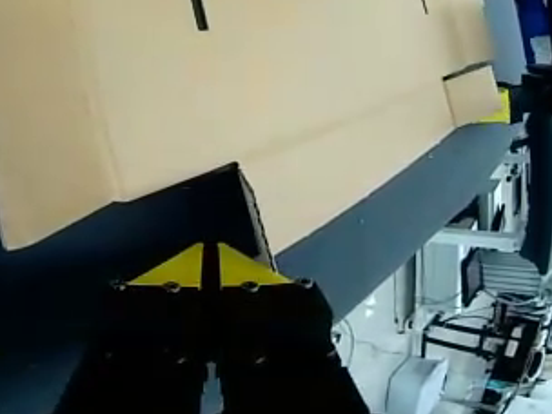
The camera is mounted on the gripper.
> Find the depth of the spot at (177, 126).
11 cm
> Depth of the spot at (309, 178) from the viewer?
16 cm
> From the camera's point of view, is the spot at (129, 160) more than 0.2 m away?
No
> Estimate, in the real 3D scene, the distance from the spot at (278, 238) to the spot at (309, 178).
3 cm
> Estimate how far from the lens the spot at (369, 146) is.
19 cm
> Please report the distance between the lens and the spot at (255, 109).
13 cm
